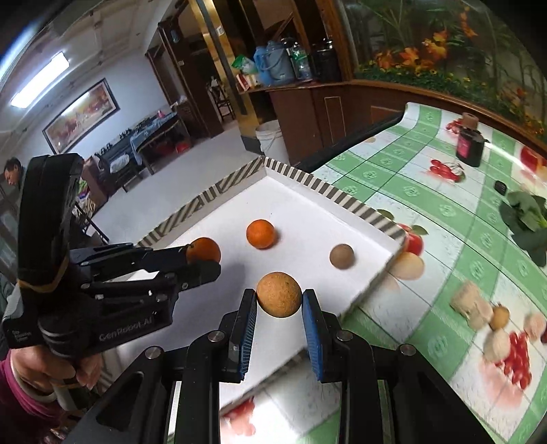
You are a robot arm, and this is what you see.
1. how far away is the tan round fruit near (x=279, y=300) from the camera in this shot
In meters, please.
0.111 meters
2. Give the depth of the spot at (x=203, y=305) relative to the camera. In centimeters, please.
20.4 centimeters
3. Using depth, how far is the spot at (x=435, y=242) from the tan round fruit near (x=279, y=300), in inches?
7.4 inches
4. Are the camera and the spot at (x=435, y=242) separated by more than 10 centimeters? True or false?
true
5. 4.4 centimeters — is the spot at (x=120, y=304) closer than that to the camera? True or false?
false
